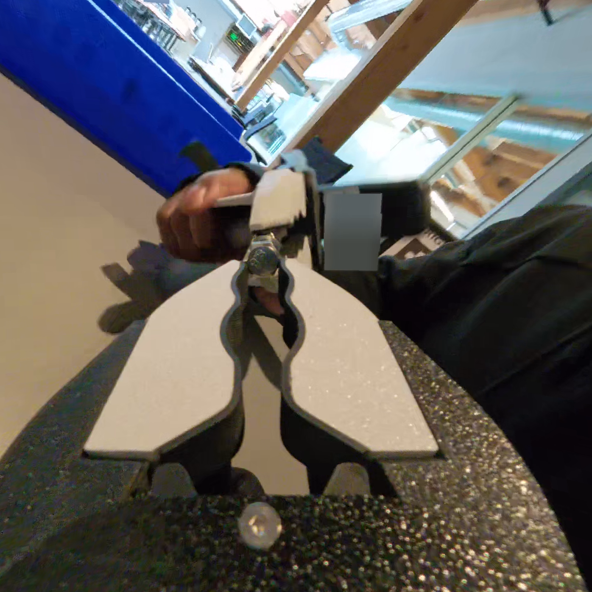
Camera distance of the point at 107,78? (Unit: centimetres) Roughly 32.3 centimetres from the viewpoint.
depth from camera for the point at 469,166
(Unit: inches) Depth: 162.4 inches.
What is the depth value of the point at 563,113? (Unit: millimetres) Roughly 3076 millimetres from the viewpoint.
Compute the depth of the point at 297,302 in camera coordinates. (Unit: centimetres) 10.5 centimetres, roughly.
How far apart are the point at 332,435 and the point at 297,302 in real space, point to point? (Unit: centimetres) The distance is about 4.5 centimetres.
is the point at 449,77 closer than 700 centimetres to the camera Yes.
